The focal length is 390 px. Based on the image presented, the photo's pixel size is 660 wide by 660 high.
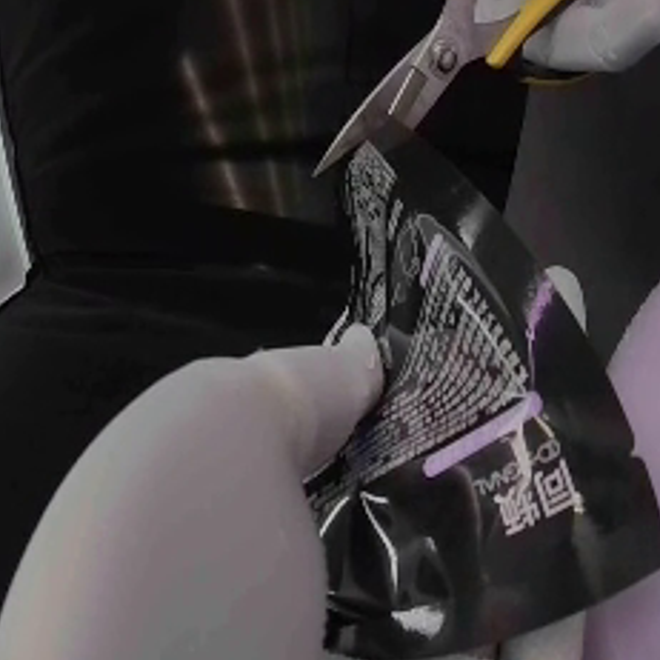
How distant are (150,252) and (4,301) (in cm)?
64.1

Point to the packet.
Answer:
(481, 458)

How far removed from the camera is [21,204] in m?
1.206

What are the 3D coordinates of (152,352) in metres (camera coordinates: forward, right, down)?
(1.053, -0.514, 0.041)

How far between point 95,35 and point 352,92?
82.5 centimetres

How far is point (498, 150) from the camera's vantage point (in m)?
1.044

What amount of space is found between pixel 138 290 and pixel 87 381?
41.9 centimetres

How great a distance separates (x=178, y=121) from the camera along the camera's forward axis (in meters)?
1.148

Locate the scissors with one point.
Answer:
[447, 55]

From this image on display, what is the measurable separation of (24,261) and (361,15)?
4.681 feet

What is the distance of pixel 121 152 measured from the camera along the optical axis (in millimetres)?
1180

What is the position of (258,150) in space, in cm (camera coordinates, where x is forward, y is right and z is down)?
(119.4, -21.6, -46.5)

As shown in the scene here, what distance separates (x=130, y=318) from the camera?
1.184 m

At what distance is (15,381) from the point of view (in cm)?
90.2

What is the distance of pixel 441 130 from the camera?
104.6 cm

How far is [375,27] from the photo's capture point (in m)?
1.005
